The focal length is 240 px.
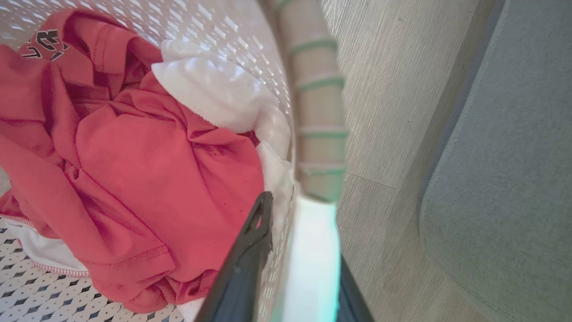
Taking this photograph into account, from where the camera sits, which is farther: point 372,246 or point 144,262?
point 372,246

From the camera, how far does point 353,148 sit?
43.7 cm

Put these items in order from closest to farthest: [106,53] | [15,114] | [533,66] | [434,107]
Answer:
[15,114]
[106,53]
[533,66]
[434,107]

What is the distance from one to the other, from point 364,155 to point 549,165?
0.887 feet

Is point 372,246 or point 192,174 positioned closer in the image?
point 192,174

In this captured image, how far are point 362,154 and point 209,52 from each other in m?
0.34

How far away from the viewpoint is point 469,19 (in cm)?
41.6

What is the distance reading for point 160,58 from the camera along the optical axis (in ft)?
0.58

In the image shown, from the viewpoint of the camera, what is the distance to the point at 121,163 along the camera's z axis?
0.16m

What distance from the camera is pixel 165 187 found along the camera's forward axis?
165 mm

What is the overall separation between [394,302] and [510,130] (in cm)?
38.5

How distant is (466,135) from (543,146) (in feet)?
0.27

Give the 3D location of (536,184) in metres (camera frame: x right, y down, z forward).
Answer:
(0.194, 0.018, 0.180)

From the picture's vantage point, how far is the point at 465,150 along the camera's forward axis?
257mm

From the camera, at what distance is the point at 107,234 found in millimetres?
156

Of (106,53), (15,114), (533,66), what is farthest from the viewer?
(533,66)

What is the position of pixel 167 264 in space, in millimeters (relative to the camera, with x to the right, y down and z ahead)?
(-84, 74, 168)

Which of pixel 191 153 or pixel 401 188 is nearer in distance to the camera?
pixel 191 153

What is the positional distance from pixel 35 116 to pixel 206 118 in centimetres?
10.6

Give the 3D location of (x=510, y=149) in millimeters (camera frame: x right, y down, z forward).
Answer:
(200, -10, 209)

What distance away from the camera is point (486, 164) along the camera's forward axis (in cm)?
22.7

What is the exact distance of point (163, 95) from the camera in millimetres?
173

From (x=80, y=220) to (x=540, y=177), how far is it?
0.33 metres
